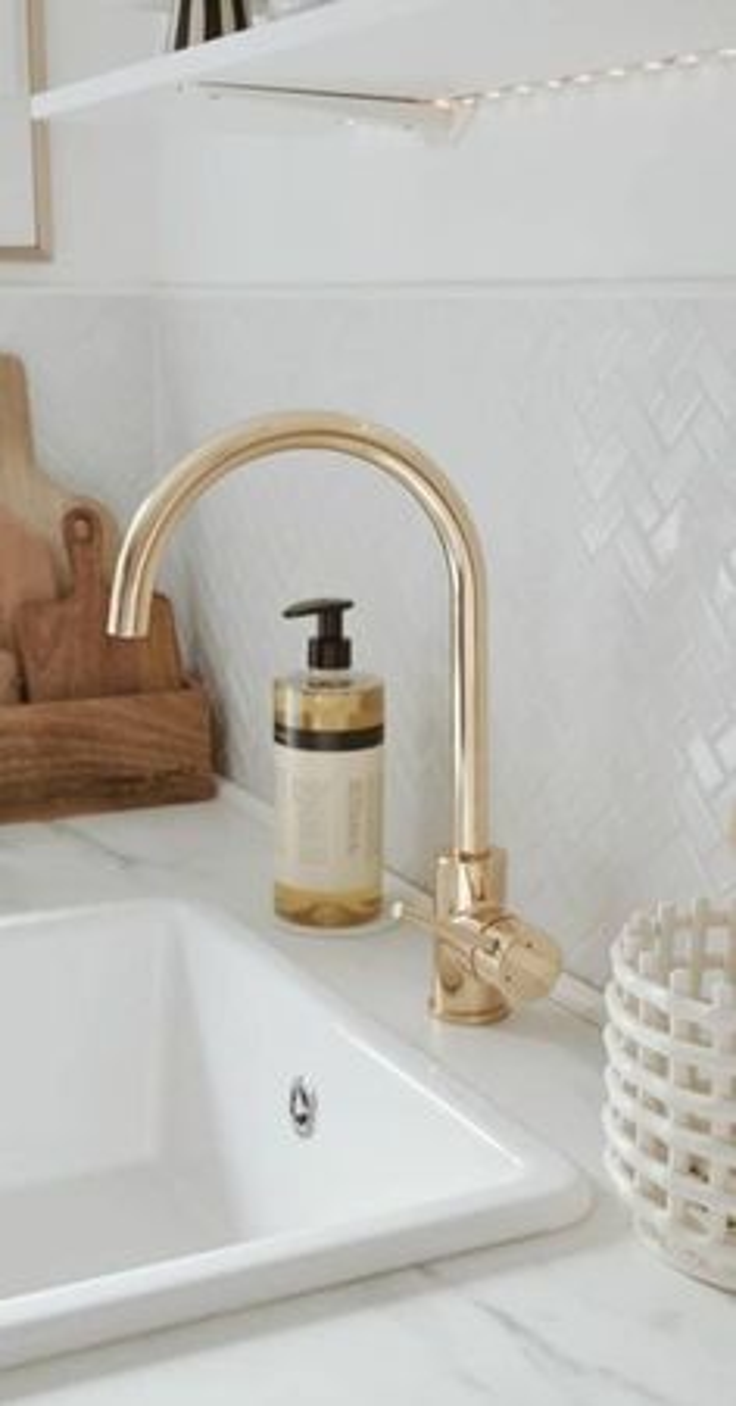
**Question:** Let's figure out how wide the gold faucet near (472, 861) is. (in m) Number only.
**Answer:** 0.21

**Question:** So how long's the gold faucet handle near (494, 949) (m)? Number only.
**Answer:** 0.10

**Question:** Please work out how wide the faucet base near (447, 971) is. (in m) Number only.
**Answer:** 0.04

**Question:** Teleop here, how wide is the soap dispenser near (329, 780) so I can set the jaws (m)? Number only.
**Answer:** 0.07

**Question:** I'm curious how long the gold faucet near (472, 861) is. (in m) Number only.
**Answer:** 0.36

